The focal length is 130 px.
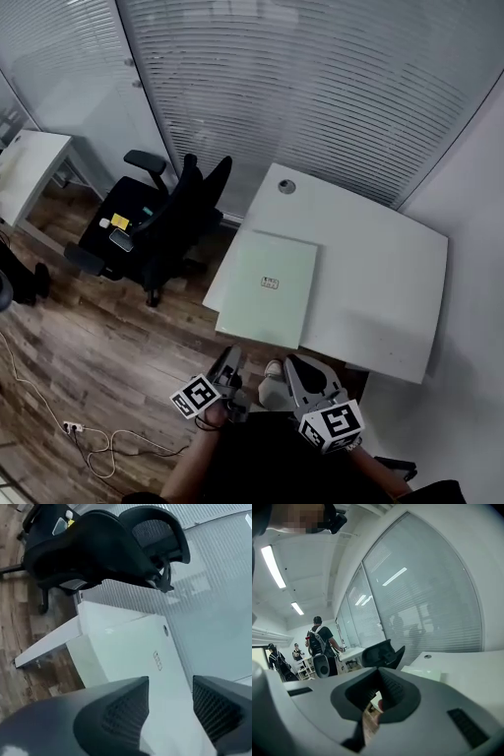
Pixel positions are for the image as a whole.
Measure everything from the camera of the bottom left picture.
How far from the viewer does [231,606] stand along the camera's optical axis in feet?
1.794

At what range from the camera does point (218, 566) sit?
0.555 m

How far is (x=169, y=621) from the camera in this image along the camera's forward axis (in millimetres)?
765

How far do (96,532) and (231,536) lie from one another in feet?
2.665

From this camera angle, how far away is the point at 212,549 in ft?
1.825

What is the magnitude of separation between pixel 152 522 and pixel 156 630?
0.327m

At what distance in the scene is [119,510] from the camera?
2.890ft

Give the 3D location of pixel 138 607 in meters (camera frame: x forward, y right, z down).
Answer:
(0.868, 0.082, -0.154)

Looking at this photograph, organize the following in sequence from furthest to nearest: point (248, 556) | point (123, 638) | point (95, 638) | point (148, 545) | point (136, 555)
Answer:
1. point (248, 556)
2. point (148, 545)
3. point (136, 555)
4. point (123, 638)
5. point (95, 638)

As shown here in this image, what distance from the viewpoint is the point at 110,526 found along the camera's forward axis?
236mm

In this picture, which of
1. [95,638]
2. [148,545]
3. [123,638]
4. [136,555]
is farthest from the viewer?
[148,545]

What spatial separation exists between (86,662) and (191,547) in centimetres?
84.5

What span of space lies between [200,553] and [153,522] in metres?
0.521

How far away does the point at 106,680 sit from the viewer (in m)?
0.184

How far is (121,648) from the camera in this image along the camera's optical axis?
0.756ft

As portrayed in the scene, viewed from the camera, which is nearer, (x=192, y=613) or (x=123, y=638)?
(x=123, y=638)

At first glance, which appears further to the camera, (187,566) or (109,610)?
(187,566)

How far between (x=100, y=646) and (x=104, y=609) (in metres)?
0.139

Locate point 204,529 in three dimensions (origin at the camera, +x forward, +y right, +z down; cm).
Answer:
(56.2, 45.2, -66.1)

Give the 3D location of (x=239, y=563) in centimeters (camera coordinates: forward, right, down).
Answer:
(47.8, 64.1, -40.1)

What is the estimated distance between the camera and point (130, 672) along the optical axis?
227 millimetres

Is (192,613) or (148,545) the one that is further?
(192,613)

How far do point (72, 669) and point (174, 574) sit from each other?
0.967 meters
